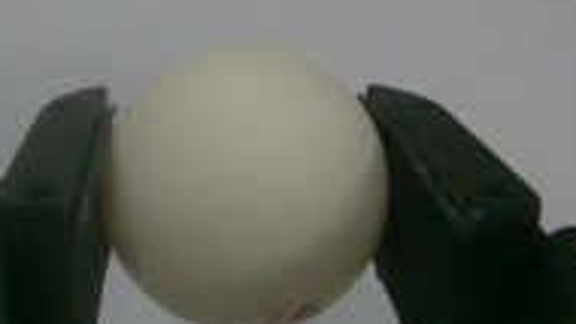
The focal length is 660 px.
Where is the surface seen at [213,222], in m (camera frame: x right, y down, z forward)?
(-0.009, 0.007, 0.079)

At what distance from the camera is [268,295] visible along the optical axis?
8.3cm

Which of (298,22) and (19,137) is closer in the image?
(19,137)

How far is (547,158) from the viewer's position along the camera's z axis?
1.009 ft

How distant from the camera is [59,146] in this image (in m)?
0.082

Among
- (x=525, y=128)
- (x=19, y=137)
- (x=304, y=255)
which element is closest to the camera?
(x=304, y=255)

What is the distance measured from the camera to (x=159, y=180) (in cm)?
8.2

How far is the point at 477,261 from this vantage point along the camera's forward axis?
0.076 meters

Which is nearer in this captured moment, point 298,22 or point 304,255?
point 304,255

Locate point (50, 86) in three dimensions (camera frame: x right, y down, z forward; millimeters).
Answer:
(-93, -29, 246)

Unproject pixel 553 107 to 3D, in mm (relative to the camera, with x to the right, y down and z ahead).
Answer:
(118, -26, 321)

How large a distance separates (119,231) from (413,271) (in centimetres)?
3.8

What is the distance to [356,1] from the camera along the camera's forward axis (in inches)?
12.36

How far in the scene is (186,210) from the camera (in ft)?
0.263

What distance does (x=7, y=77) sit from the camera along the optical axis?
0.241 metres

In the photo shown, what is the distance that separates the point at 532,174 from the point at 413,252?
0.765 ft

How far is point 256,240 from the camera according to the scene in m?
0.080

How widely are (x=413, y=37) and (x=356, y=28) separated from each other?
28 mm

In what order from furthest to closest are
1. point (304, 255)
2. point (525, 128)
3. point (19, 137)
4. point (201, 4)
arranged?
point (525, 128)
point (201, 4)
point (19, 137)
point (304, 255)

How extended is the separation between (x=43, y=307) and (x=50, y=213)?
0.036ft

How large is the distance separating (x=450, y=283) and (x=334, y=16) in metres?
0.242
